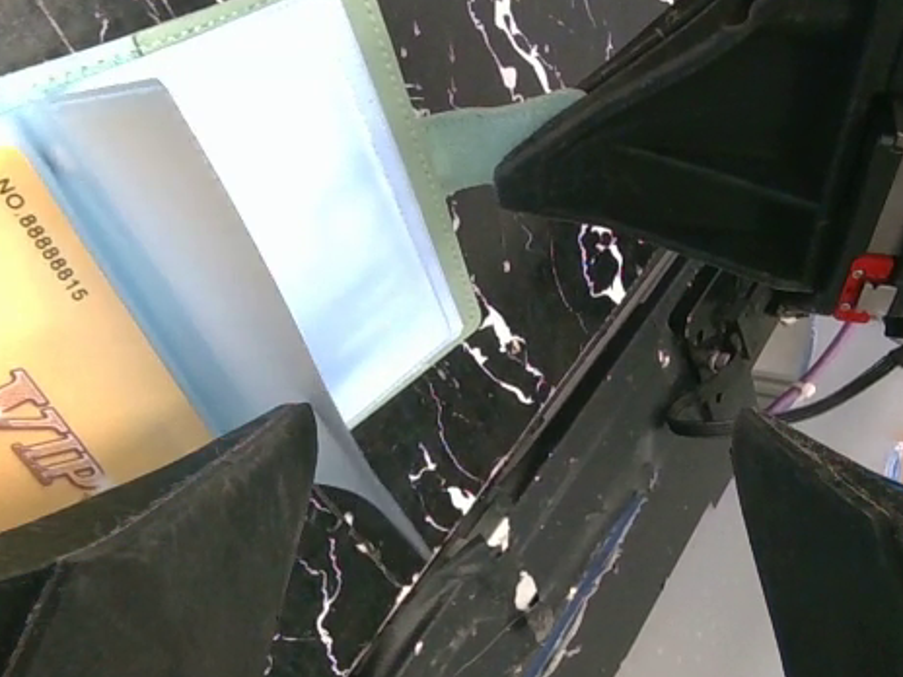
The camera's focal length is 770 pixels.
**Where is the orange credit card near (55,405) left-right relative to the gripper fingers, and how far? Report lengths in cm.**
left 8.9cm

